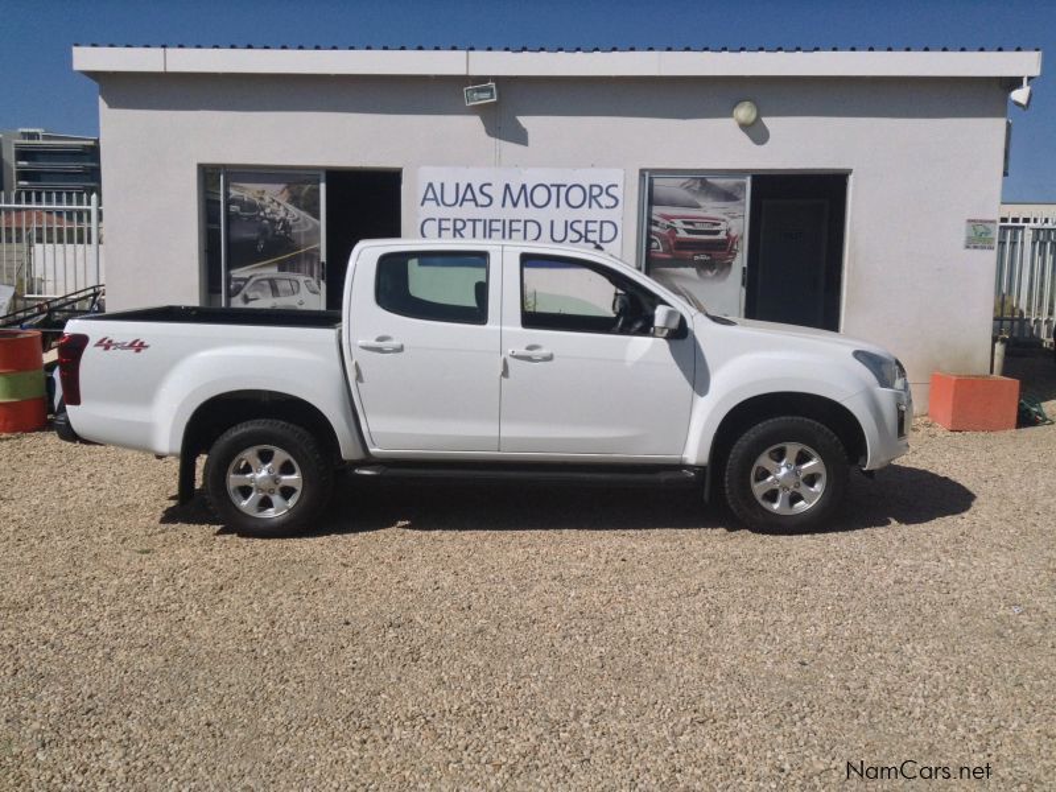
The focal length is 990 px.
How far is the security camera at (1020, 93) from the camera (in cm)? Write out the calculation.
Opposite edges: (1024, 77), (1024, 110)
Physical size ≈ 33.2 cm
Size in the image = 110 - 77 = 33 px
Depth = focal length × physical size / size in the image = 990 × 33.2 / 33 = 996.0 cm
